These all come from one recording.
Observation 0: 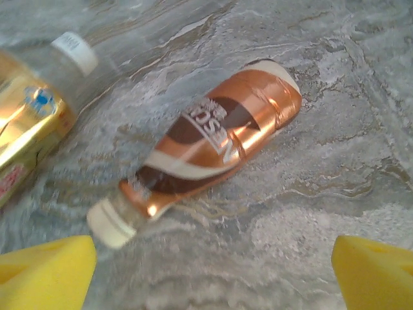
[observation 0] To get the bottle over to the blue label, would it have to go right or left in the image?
left
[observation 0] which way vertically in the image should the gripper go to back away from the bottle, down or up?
down
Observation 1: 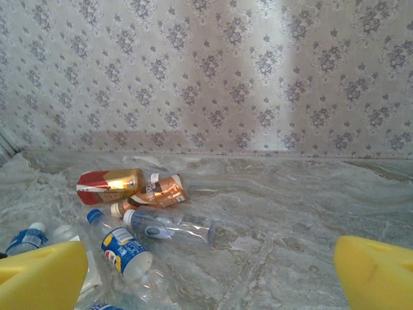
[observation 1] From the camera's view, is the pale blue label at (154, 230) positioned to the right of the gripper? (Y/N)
N
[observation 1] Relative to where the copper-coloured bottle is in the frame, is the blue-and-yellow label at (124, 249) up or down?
down
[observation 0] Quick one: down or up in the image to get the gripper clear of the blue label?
down
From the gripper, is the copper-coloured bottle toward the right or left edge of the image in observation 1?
left
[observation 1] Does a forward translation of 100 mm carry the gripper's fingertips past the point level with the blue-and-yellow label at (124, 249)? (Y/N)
N
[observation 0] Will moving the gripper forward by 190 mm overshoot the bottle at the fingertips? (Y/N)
Y
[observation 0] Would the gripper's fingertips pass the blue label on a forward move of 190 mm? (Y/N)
Y
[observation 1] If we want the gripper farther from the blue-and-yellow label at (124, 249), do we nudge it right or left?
right
